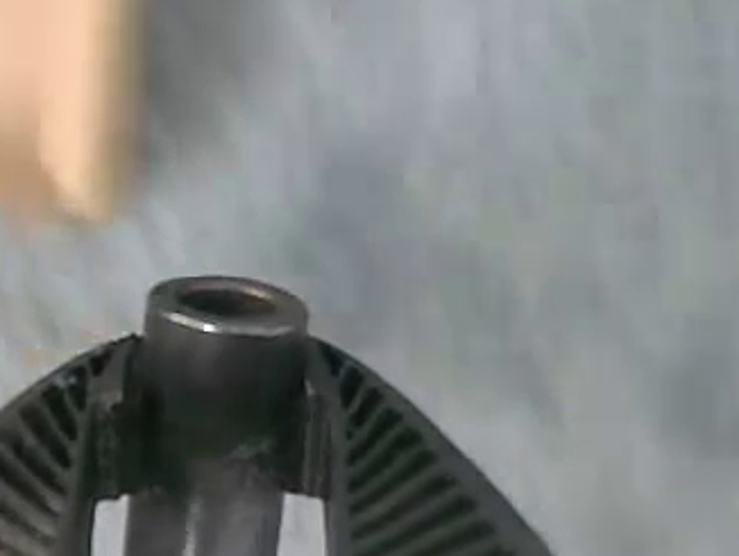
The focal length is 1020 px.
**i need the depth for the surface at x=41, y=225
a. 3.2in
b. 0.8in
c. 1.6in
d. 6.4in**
d. 6.4in

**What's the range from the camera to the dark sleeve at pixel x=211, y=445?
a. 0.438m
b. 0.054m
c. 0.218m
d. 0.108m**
d. 0.108m

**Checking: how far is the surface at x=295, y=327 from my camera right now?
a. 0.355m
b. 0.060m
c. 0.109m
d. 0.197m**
c. 0.109m

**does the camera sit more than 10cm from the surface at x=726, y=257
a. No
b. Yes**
b. Yes

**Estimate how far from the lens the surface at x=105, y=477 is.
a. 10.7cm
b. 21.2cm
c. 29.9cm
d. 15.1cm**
a. 10.7cm

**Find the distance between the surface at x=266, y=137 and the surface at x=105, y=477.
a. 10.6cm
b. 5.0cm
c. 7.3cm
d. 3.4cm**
c. 7.3cm

